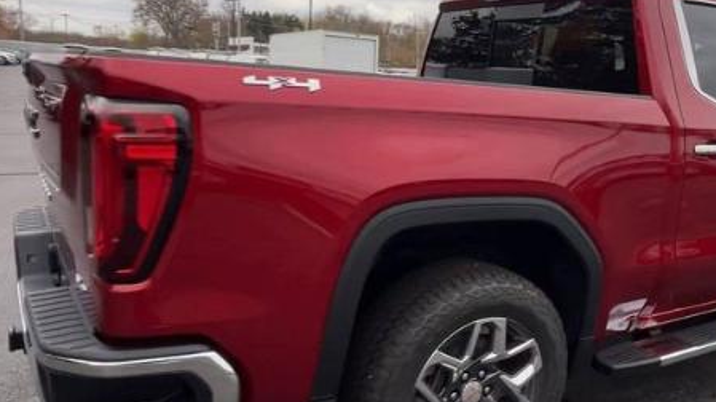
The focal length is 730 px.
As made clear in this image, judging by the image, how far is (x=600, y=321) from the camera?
107 inches

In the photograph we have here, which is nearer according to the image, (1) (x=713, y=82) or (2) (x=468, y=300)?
(2) (x=468, y=300)

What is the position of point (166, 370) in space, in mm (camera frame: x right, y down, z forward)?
(-476, 435, 1989)

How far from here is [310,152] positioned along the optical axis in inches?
80.7

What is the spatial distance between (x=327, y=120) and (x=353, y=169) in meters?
0.16

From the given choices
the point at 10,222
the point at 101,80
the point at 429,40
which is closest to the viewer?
the point at 101,80

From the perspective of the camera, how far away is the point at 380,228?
2160mm

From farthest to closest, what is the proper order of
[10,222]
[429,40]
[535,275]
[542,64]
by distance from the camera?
[10,222] > [429,40] > [542,64] > [535,275]

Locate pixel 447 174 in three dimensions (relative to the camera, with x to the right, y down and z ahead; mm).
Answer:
(284, -82, 2241)

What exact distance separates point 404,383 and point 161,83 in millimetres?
1117

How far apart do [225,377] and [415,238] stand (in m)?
0.75

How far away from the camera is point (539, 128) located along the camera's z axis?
241 centimetres

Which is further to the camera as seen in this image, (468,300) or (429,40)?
(429,40)

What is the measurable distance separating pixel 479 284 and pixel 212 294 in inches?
33.0

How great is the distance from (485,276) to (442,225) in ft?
0.73

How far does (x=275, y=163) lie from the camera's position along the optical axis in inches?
78.8

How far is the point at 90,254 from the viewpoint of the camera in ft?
6.78

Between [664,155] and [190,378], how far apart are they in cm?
186

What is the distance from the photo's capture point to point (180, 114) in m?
1.94

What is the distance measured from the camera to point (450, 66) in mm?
4018

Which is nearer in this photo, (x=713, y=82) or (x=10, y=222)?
(x=713, y=82)

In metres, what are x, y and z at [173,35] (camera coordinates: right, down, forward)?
(-18.50, -17.10, 79.12)

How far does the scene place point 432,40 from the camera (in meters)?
4.24
